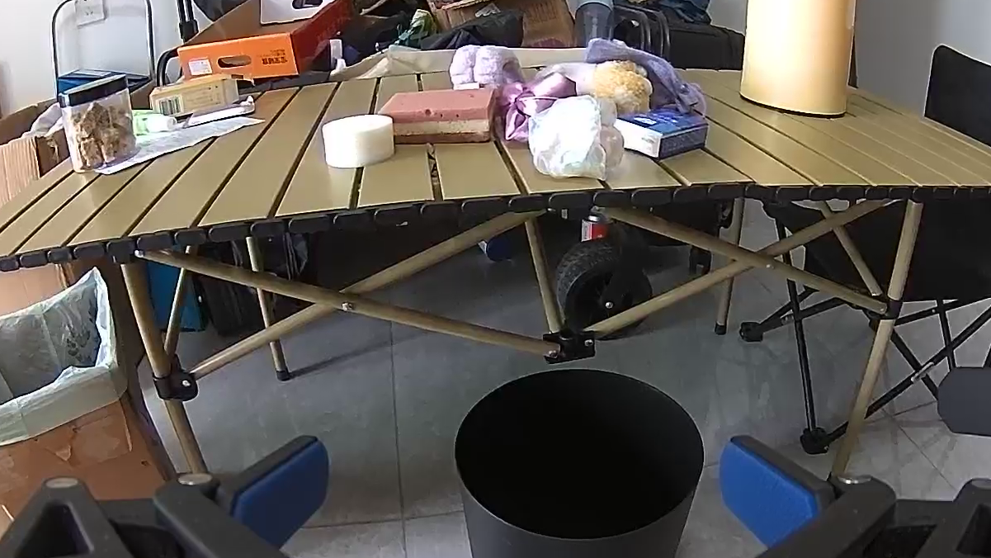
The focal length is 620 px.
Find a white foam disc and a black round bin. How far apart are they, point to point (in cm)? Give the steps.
White foam disc: at (359, 141), depth ≈ 47.8 cm
Black round bin: at (578, 492), depth ≈ 67.0 cm
Gap in the image plane ≈ 39.9 cm
Depth gap = 67.0 - 47.8 = 19.2 cm
Total distance = √(gap in the image plane² + depth gap²) = √(39.9² + 19.2²) = 44.3 cm
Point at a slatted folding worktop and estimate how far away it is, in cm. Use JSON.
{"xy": [819, 160], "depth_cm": 51.2}
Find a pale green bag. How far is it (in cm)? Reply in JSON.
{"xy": [35, 366], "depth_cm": 60.3}
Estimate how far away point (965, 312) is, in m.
1.176
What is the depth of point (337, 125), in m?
0.490
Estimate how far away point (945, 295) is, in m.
0.745
